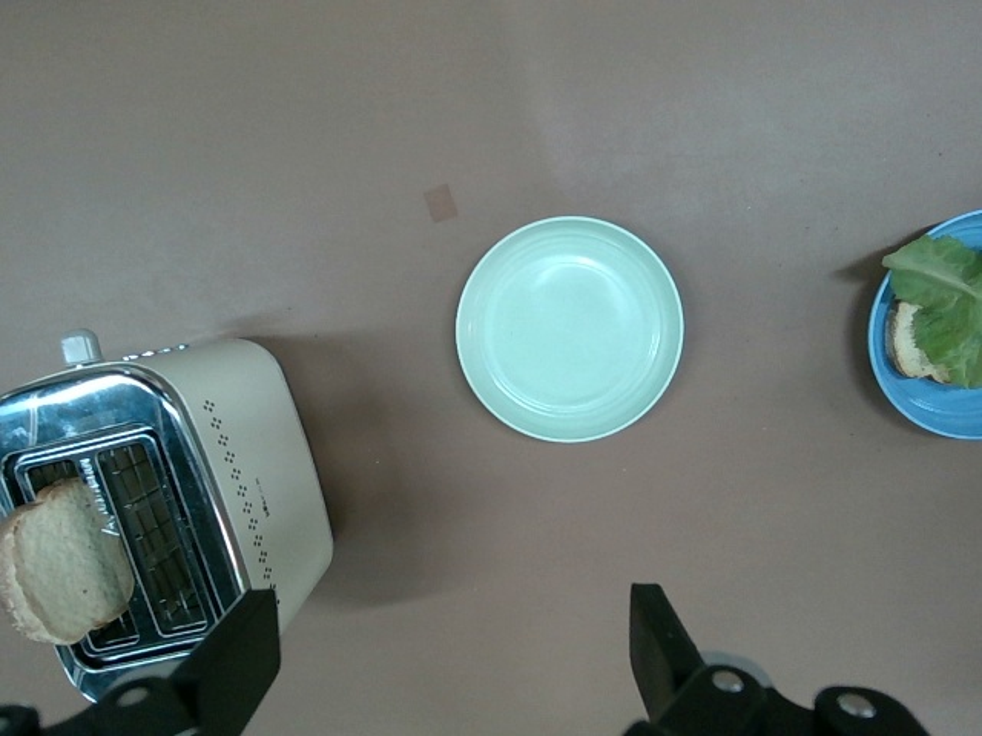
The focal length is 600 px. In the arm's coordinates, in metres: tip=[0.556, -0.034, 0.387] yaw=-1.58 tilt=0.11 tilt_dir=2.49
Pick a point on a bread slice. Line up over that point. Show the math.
Bread slice: at (66, 574)
Spot straight below the gripper: (513, 367)
Error right in the picture: about -0.290 m
Error up in the picture: about -0.105 m
Picture right, in the arm's axes = (cos(yaw), sin(yaw)) = (cos(-1.58), sin(-1.58)) = (-0.009, -1.000)
Picture up, in the arm's axes = (-sin(yaw), cos(yaw)) = (1.000, -0.009)
Move = error right * picture right + error up * picture up = -0.290 * (-0.009, -1.000) + (-0.105) * (1.000, -0.009) = (-0.102, 0.291) m
Goal = tip + move = (0.556, -0.034) + (-0.102, 0.291) = (0.454, 0.257) m
Length of the move = sqrt((-0.102)^2 + 0.291^2) = 0.308 m
Already lined up (within 0.02 m)? 0.308 >= 0.02, so no
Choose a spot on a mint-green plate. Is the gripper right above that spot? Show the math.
Mint-green plate: at (571, 328)
Spot straight below the gripper: (513, 367)
Error right in the picture: about 0.053 m
Error up in the picture: about 0.035 m
Picture right, in the arm's axes = (cos(yaw), sin(yaw)) = (cos(-1.58), sin(-1.58)) = (-0.009, -1.000)
Picture up, in the arm's axes = (-sin(yaw), cos(yaw)) = (1.000, -0.009)
Move = error right * picture right + error up * picture up = 0.053 * (-0.009, -1.000) + 0.035 * (1.000, -0.009) = (0.035, -0.053) m
Goal = tip + move = (0.556, -0.034) + (0.035, -0.053) = (0.591, -0.087) m
Length of the move = sqrt(0.035^2 + (-0.053)^2) = 0.064 m
Lined up (within 0.02 m)? 0.064 >= 0.02, so no
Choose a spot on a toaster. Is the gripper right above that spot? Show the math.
Toaster: at (181, 436)
Spot straight below the gripper: (513, 367)
Error right in the picture: about -0.213 m
Error up in the picture: about -0.016 m
Picture right, in the arm's axes = (cos(yaw), sin(yaw)) = (cos(-1.58), sin(-1.58)) = (-0.009, -1.000)
Picture up, in the arm's axes = (-sin(yaw), cos(yaw)) = (1.000, -0.009)
Move = error right * picture right + error up * picture up = -0.213 * (-0.009, -1.000) + (-0.016) * (1.000, -0.009) = (-0.014, 0.213) m
Goal = tip + move = (0.556, -0.034) + (-0.014, 0.213) = (0.542, 0.179) m
Length of the move = sqrt((-0.014)^2 + 0.213^2) = 0.213 m
Lined up (within 0.02 m)? 0.213 >= 0.02, so no
